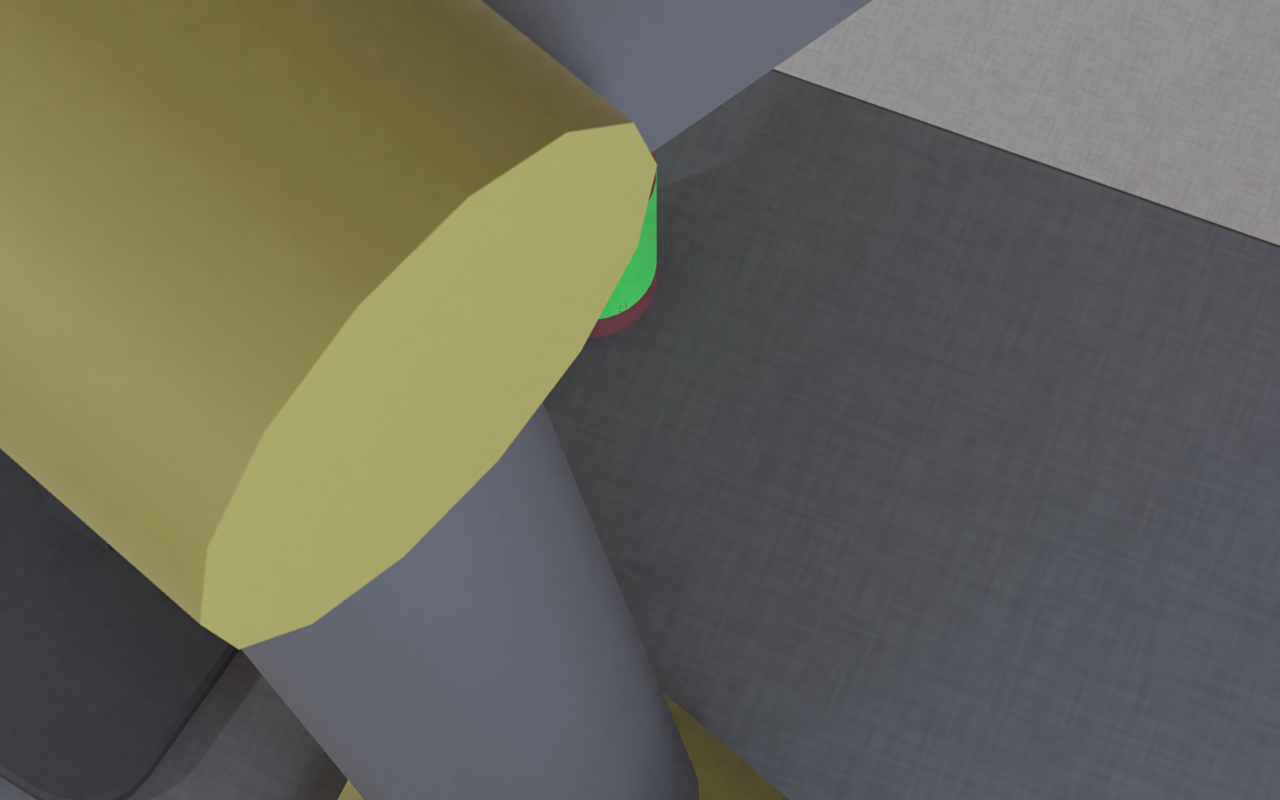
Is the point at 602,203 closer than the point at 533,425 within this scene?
Yes

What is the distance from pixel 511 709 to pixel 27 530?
1.645 ft

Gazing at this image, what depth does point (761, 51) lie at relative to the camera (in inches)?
27.63

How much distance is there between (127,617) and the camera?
52.52 inches

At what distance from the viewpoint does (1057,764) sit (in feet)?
4.34

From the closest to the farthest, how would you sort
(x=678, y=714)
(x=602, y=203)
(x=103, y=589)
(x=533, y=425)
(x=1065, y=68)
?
1. (x=602, y=203)
2. (x=533, y=425)
3. (x=678, y=714)
4. (x=103, y=589)
5. (x=1065, y=68)

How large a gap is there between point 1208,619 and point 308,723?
0.51 metres

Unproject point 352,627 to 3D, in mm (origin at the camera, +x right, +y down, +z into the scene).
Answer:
(-56, 44, 779)

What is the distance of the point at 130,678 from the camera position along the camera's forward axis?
1326 mm

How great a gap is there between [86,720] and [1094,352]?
366 mm

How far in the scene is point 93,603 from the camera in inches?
52.60

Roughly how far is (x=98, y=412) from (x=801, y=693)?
744mm

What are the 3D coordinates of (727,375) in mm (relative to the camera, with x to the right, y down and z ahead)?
(30, -8, 1379)

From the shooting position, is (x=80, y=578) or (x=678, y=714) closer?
(x=678, y=714)

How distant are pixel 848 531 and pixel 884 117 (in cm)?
15.8

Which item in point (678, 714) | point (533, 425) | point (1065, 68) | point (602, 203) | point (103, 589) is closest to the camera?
point (602, 203)

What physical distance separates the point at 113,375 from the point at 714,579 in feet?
2.48

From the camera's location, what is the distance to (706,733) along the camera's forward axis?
1196 millimetres

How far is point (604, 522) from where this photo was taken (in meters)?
1.36

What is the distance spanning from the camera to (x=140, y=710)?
52.01 inches

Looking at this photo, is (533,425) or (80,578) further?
(80,578)

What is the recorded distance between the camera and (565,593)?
860mm

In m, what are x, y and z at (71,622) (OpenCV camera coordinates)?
(-0.189, 0.074, 1.333)
